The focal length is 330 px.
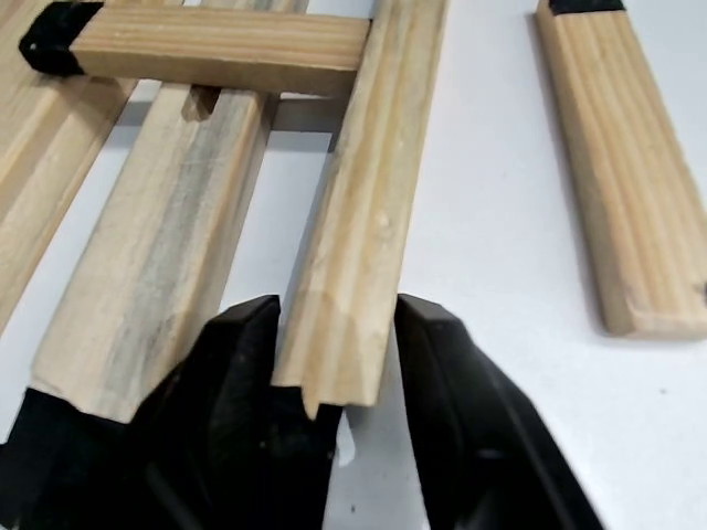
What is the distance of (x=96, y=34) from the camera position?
0.424 ft

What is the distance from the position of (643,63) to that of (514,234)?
86 millimetres

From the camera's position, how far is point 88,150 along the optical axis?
0.148 meters

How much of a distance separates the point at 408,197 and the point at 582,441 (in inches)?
3.36

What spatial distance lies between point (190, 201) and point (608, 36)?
0.173 m

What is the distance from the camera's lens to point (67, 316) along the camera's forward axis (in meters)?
0.102

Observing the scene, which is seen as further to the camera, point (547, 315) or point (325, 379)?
point (547, 315)

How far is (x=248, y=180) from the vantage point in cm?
13.1

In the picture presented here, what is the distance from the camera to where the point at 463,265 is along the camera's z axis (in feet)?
0.381

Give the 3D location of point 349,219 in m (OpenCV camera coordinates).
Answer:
(0.000, -0.019, 0.097)

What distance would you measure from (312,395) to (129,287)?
0.227ft

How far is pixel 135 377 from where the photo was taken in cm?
9.3

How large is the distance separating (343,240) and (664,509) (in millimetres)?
112

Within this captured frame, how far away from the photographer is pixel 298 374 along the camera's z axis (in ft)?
0.259

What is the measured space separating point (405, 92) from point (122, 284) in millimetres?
111

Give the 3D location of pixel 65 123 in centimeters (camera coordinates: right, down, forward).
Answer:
(-11.6, -6.7, 13.7)

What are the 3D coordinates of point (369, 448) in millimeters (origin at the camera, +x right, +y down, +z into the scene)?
(6, 47, 95)

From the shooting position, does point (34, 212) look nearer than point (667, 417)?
No

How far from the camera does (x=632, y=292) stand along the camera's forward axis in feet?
0.317

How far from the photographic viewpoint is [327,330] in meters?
0.084
